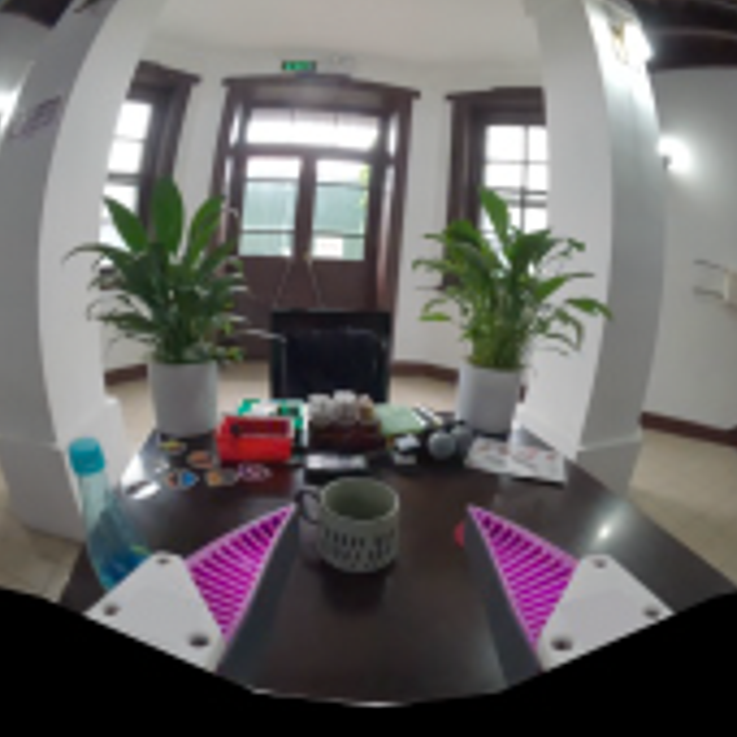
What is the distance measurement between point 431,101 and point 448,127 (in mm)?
333

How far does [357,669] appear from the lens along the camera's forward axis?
0.905 ft

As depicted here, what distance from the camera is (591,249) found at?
125.0cm

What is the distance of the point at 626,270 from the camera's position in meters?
1.192

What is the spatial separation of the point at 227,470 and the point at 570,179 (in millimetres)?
1639

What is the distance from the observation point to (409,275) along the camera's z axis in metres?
3.567

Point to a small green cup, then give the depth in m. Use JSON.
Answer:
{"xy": [353, 526], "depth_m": 0.390}

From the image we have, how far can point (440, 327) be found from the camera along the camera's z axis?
3.742 metres

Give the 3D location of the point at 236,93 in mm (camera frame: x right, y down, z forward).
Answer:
(-1303, -2641, 2749)

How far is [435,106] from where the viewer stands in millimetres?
3065

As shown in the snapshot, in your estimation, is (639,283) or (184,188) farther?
(184,188)

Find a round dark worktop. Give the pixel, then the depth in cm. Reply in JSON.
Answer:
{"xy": [370, 630], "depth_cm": 33.1}

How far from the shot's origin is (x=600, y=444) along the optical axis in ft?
4.480

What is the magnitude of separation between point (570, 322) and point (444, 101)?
3397 mm

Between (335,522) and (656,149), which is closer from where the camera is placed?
(335,522)

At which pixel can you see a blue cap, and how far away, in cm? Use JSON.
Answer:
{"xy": [84, 453], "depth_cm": 21.0}

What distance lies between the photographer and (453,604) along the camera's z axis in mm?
369

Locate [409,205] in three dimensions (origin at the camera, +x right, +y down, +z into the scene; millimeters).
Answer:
(385, -1548, 3365)

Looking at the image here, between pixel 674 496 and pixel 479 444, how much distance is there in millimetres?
1849
